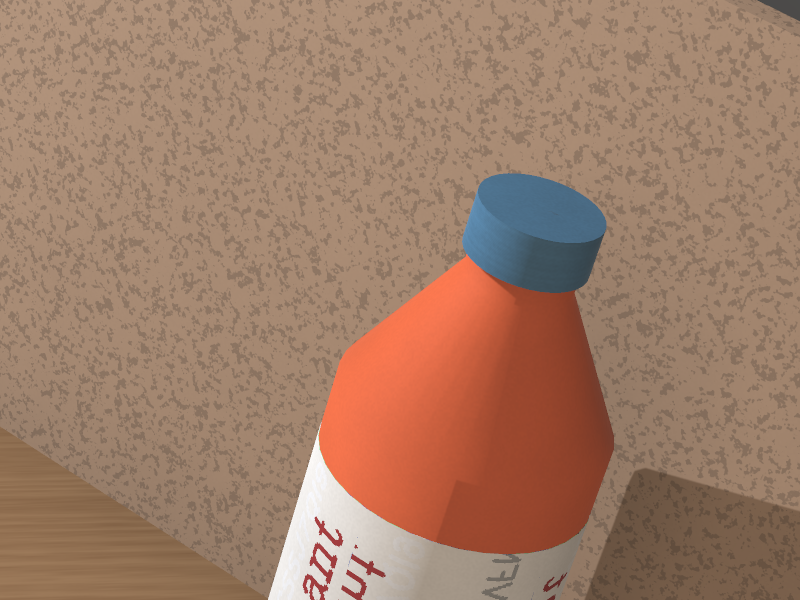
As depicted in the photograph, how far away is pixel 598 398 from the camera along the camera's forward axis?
61.9cm

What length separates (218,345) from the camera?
73.4cm

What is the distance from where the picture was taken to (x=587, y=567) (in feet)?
2.260

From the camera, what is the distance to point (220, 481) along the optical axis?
2.455 ft

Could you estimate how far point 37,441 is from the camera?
30.81 inches

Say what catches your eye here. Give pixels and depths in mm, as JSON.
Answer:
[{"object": "bottle", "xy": [464, 423], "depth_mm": 598}]

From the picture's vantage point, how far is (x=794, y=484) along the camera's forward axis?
0.648 metres

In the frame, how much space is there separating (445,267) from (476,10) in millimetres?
69

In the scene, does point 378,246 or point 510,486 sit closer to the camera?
point 510,486

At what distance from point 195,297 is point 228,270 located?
15mm

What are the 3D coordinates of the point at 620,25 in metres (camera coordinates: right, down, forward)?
(0.052, -0.065, 0.637)

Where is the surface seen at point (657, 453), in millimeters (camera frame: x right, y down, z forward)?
(64, 38, 667)

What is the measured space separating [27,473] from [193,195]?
10.6 centimetres

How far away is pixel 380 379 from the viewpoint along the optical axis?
1.996ft

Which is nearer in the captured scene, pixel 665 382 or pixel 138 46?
pixel 665 382

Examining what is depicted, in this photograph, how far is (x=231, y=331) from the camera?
0.730m

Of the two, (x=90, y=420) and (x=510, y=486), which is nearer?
(x=510, y=486)
